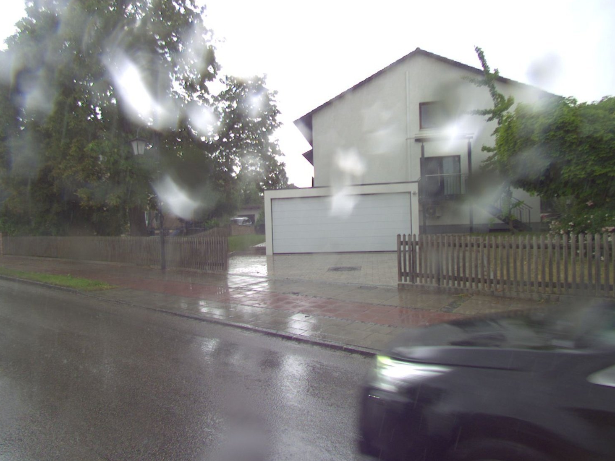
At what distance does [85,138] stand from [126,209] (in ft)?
10.3

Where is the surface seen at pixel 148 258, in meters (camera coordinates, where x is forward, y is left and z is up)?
(14.33, 5.57, -0.96)

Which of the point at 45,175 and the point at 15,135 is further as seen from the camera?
the point at 15,135

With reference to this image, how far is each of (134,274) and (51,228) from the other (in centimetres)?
1001

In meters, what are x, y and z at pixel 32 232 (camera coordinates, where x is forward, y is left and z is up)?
(21.60, 14.80, -0.10)

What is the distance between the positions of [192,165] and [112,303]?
10.8m

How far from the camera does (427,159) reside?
22.0 m

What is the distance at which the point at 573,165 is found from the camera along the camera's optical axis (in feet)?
33.3

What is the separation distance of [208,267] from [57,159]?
31.0 ft

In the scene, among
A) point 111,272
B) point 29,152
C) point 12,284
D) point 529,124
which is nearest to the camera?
point 529,124

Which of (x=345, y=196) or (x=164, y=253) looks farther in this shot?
(x=345, y=196)

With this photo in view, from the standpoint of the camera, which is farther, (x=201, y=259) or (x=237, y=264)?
(x=237, y=264)

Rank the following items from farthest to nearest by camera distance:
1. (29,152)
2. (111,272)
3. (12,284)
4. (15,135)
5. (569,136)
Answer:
1. (15,135)
2. (29,152)
3. (111,272)
4. (12,284)
5. (569,136)

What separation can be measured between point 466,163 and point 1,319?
20317mm

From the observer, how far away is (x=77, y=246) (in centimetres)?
1750

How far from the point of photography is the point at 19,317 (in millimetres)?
7402

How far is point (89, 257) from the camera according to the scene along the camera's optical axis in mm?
16931

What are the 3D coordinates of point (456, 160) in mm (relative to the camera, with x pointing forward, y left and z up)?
(21781, -7503, 3455)

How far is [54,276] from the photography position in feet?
41.0

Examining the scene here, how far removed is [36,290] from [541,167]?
13.4 m

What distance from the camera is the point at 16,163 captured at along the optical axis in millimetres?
18973

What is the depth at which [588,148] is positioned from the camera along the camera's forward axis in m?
9.84

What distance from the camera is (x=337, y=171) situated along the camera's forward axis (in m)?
22.6
